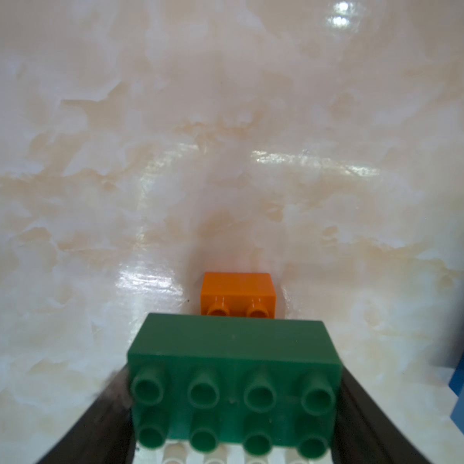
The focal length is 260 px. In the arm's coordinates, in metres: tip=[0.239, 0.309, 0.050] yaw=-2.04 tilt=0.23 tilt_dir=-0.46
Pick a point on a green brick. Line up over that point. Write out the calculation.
Green brick: at (233, 361)
Where the gripper would land: (229, 374)
Gap right in the picture ≈ 0.001 m
Gap up in the picture ≈ 0.023 m
Picture right, in the arm's axes = (cos(yaw), sin(yaw)) = (cos(-2.04), sin(-2.04)) = (-0.452, -0.892)
Picture up, in the arm's axes = (-sin(yaw), cos(yaw)) = (0.892, -0.452)
Move = gap right × picture right + gap up × picture up = 0.001 × (-0.452, -0.892) + 0.023 × (0.892, -0.452) = (0.020, -0.011) m
Target = tip + move = (0.239, 0.309) + (0.020, -0.011) = (0.259, 0.298) m
Distance to move = √(0.020² + (-0.011)²) = 0.023 m
Lined up already (within 0.02 m)? 0.023 ≥ 0.02, so no
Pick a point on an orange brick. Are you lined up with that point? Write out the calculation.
Orange brick: at (237, 291)
Where the gripper would land: (229, 374)
Gap right in the picture ≈ 0.003 m
Gap up in the picture ≈ 0.021 m
Picture right, in the arm's axes = (cos(yaw), sin(yaw)) = (cos(-2.04), sin(-2.04)) = (-0.452, -0.892)
Picture up, in the arm's axes = (-sin(yaw), cos(yaw)) = (0.892, -0.452)
Move = gap right × picture right + gap up × picture up = 0.003 × (-0.452, -0.892) + 0.021 × (0.892, -0.452) = (0.017, -0.012) m
Target = tip + move = (0.239, 0.309) + (0.017, -0.012) = (0.256, 0.297) m
Distance to move = √(0.017² + (-0.012)²) = 0.021 m
Lined up (within 0.02 m)? 0.021 ≥ 0.02, so no
